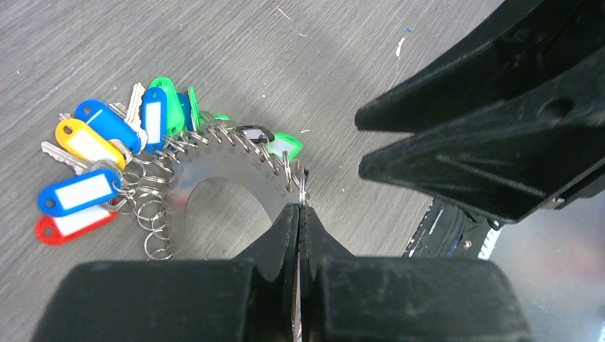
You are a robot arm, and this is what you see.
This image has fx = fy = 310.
Grasp planning: width of the blue tag seen at [72, 195] in cm? A rough figure will do. Spell it out.
Answer:
two centimetres
